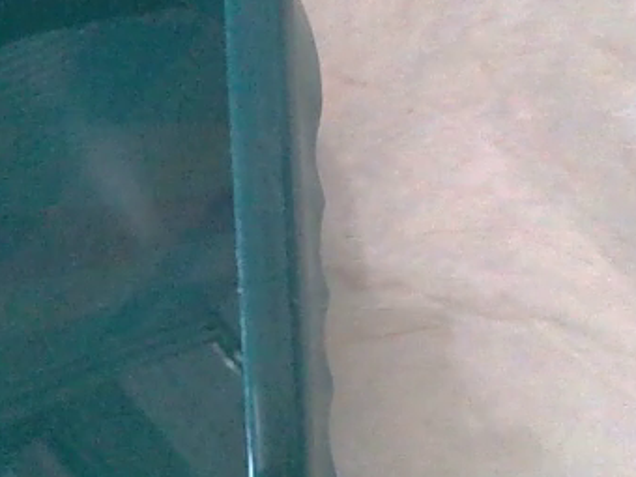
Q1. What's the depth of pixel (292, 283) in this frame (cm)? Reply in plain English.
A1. The camera is separated from pixel (292, 283) by 7.3 centimeters.

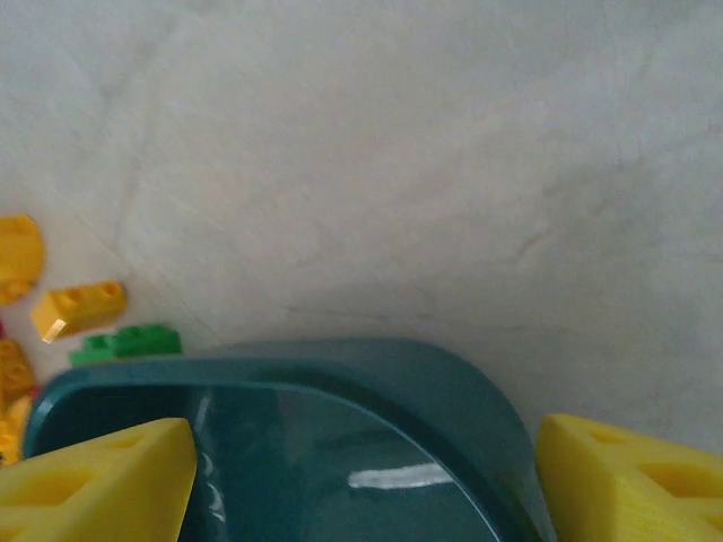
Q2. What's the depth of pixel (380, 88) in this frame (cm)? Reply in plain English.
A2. The camera is separated from pixel (380, 88) by 14.0 centimeters.

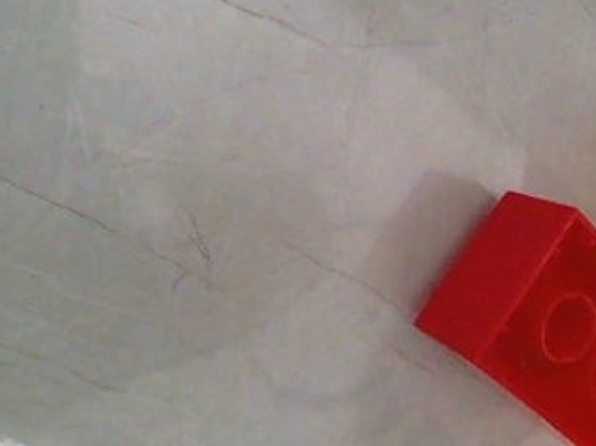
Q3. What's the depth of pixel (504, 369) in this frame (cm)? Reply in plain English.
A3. The camera is separated from pixel (504, 369) by 12.6 centimeters.

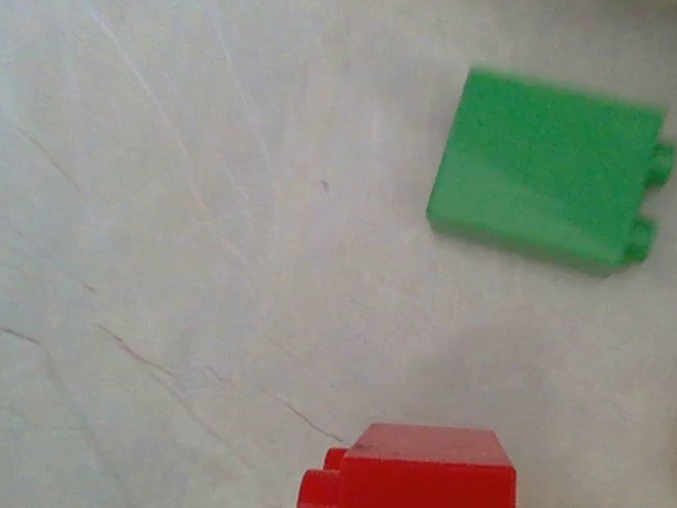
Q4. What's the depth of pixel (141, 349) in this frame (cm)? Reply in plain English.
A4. The camera is separated from pixel (141, 349) by 14.9 centimeters.

